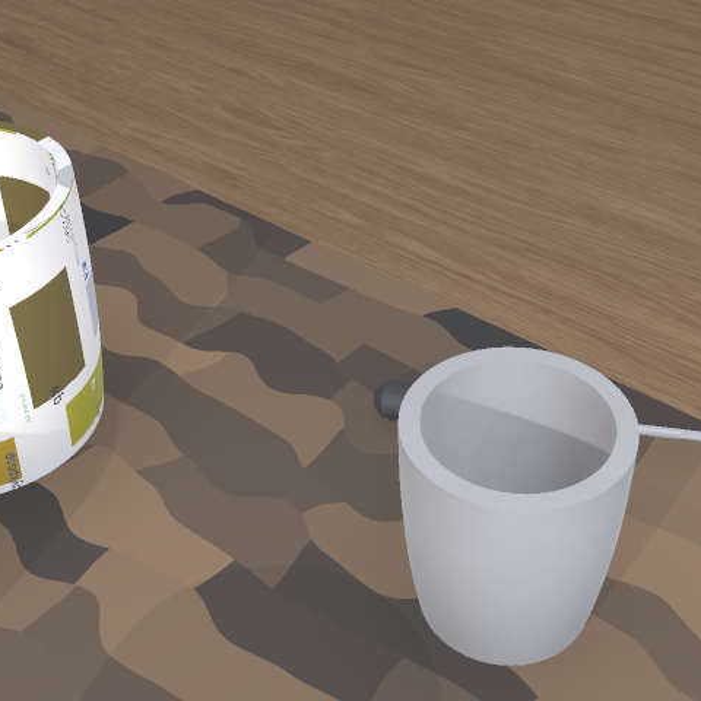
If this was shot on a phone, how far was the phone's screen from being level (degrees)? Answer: 51 deg
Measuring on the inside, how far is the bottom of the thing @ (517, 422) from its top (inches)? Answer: 2.3 inches
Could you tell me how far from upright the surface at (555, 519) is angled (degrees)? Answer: 0 deg
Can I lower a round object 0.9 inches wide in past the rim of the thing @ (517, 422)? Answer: yes
